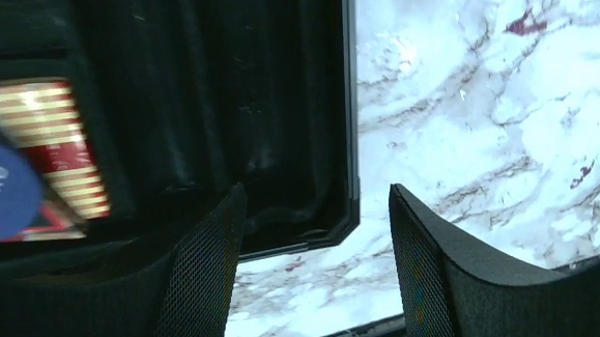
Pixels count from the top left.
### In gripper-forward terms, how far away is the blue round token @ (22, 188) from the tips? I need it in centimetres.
0.6 cm

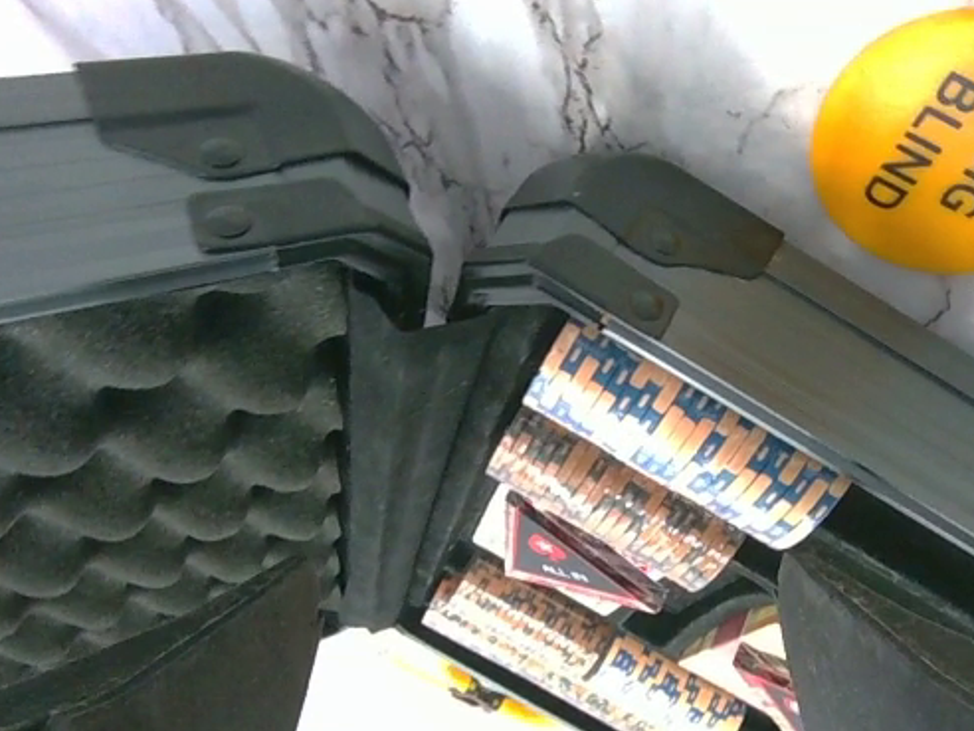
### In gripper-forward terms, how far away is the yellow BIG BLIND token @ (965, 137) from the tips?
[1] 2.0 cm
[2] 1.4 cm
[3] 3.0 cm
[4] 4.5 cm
4

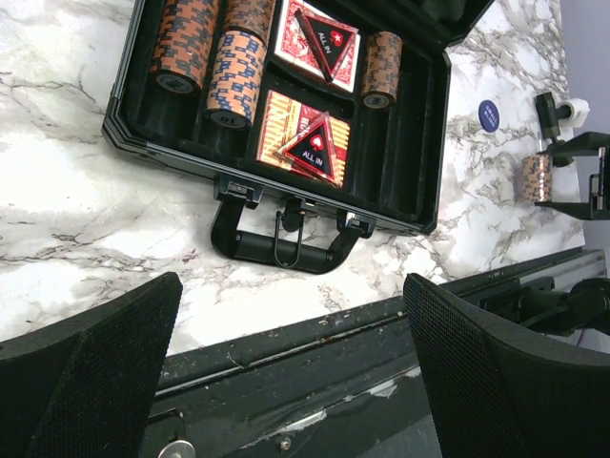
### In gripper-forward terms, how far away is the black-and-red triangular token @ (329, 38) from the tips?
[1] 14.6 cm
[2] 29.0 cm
2

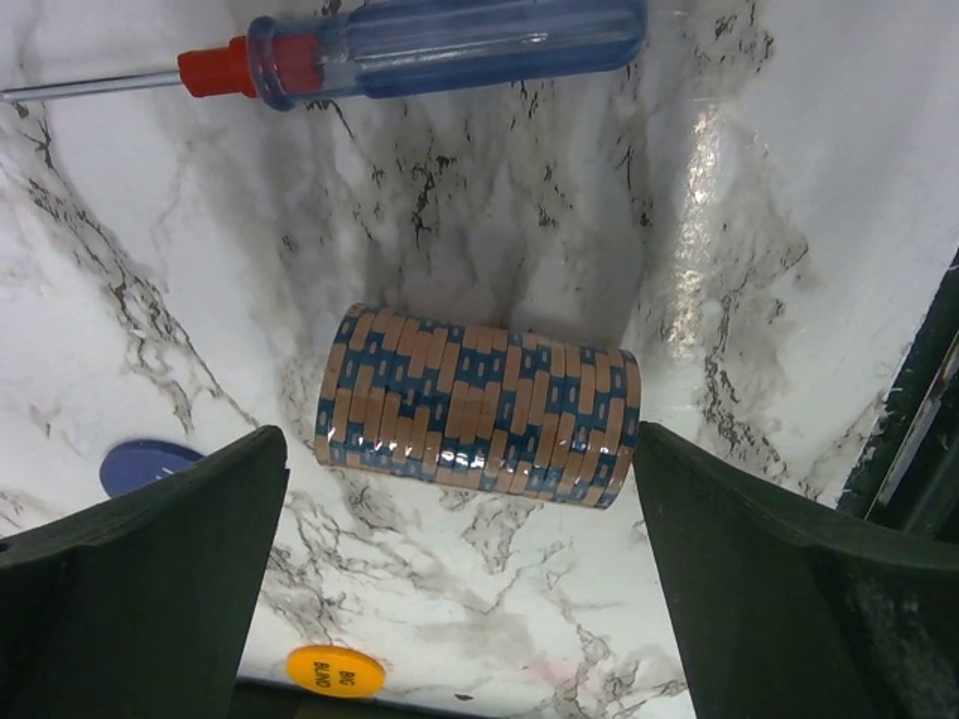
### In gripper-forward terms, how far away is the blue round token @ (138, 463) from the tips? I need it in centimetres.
2.0 cm

